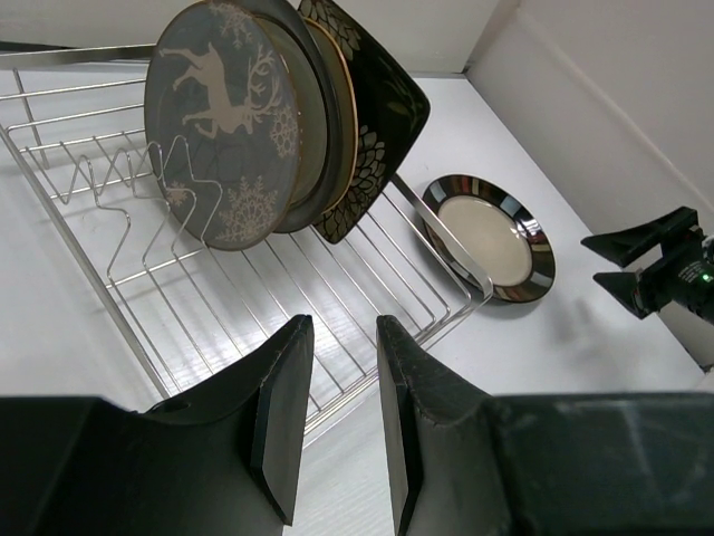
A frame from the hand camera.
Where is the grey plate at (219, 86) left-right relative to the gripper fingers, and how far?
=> My estimate is 11.1 centimetres left.
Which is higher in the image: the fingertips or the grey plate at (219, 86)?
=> In the image, the grey plate at (219, 86) appears higher than the fingertips.
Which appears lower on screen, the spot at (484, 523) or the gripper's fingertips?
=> In the image, the spot at (484, 523) appears lower than the gripper's fingertips.
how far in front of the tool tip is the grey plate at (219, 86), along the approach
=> 26.9 centimetres along the approach axis.
